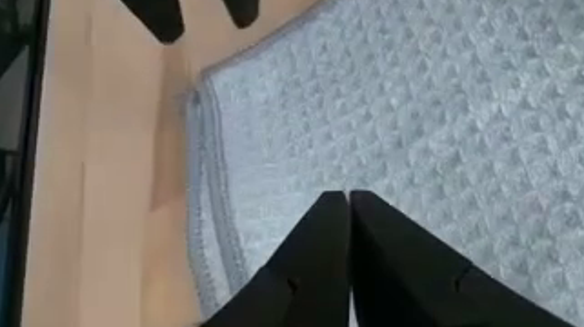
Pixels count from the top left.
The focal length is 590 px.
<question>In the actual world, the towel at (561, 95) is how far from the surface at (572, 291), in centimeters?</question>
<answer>The direct distance between the towel at (561, 95) and the surface at (572, 291) works out to 5.1 centimeters.</answer>
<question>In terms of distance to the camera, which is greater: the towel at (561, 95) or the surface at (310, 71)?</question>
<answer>Between the towel at (561, 95) and the surface at (310, 71), the more distant from the lens is the surface at (310, 71).</answer>
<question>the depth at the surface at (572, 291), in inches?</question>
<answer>From where the picture was taken, the surface at (572, 291) is about 5.7 inches away.</answer>
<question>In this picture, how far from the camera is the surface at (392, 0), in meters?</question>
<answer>Along the camera's viewing axis, the surface at (392, 0) is 0.198 meters out.</answer>
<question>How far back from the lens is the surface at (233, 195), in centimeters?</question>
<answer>Seen from the camera, the surface at (233, 195) lies at a depth of 21.0 centimeters.</answer>
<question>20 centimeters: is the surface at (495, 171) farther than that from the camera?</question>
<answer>nope</answer>
